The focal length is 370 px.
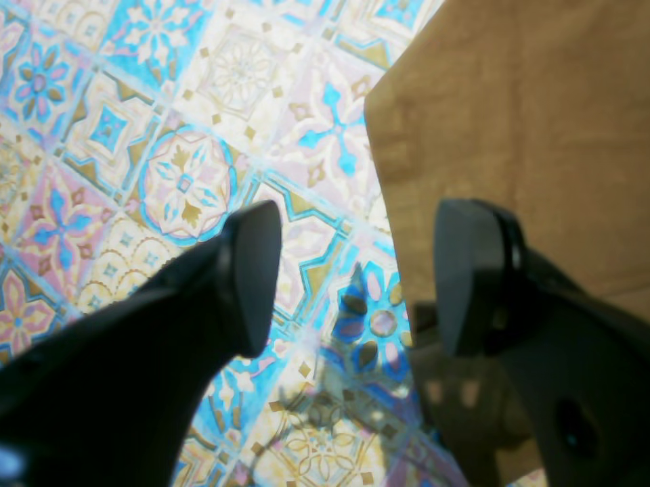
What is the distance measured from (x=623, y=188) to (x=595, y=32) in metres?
0.09

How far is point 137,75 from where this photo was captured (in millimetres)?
307

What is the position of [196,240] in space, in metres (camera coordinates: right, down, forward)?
(-0.092, -0.002, 0.279)

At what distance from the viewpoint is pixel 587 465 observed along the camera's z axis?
0.195 ft

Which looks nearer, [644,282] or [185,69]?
[644,282]

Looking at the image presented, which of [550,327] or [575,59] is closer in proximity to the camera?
[550,327]

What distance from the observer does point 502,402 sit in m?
0.18

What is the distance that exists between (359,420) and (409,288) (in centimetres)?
8.9

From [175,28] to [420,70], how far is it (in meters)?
0.19

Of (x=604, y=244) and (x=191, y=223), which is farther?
(x=191, y=223)

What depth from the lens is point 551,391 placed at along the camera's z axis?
6.8 cm

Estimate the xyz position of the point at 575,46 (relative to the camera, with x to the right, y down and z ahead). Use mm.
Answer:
(143, -113, 193)

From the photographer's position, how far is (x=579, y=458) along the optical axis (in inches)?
2.41

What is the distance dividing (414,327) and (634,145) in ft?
0.52

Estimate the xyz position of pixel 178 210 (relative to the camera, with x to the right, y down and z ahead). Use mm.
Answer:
(-106, -24, 286)

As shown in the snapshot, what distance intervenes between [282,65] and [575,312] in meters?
0.25

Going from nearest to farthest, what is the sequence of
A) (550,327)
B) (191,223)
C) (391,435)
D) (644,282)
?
(550,327)
(644,282)
(391,435)
(191,223)

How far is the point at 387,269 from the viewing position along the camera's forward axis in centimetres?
22.7

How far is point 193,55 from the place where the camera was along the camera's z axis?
0.946ft

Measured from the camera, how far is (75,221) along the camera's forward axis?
0.33m

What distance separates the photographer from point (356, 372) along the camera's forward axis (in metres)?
0.23

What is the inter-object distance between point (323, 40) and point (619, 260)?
0.745ft

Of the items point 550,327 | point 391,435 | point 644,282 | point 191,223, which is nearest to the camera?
point 550,327
